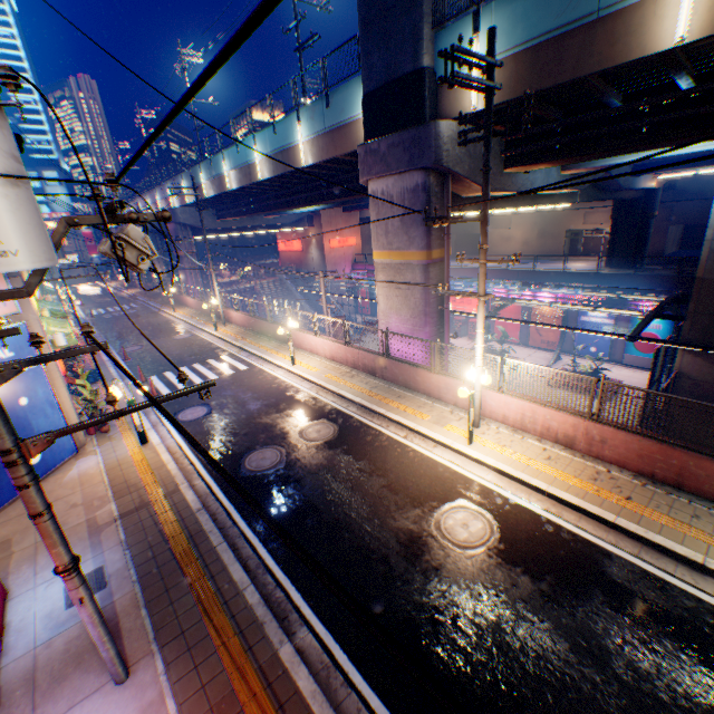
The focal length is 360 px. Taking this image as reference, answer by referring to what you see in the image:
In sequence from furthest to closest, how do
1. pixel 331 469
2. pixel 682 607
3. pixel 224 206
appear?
pixel 224 206 → pixel 331 469 → pixel 682 607

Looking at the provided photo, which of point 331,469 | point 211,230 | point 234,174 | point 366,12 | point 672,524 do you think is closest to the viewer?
point 672,524

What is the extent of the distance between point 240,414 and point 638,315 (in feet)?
65.0

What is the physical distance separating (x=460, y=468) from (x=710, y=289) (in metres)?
14.1

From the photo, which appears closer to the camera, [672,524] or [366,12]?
[672,524]

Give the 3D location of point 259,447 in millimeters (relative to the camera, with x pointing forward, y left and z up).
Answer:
(11516, 3149, -2933)

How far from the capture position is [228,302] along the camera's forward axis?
3531 cm

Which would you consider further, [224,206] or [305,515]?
[224,206]

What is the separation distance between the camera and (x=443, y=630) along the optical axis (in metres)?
5.98

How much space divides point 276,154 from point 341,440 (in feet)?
56.8

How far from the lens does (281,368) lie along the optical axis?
58.6 ft

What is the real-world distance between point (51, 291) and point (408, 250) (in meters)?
34.0

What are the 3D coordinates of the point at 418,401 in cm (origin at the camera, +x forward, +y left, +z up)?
(1316, -228, -162)

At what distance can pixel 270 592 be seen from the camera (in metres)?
6.84

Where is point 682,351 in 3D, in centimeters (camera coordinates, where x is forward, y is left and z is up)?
(1609, -1466, 23)

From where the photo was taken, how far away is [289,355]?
19.2 meters

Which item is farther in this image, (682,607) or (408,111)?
(408,111)

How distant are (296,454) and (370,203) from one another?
34.6ft

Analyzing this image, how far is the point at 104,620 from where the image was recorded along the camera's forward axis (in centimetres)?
513

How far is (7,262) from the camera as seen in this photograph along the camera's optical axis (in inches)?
120

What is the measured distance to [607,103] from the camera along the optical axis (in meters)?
11.0

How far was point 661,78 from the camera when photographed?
32.8ft

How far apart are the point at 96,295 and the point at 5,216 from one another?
60.4 metres
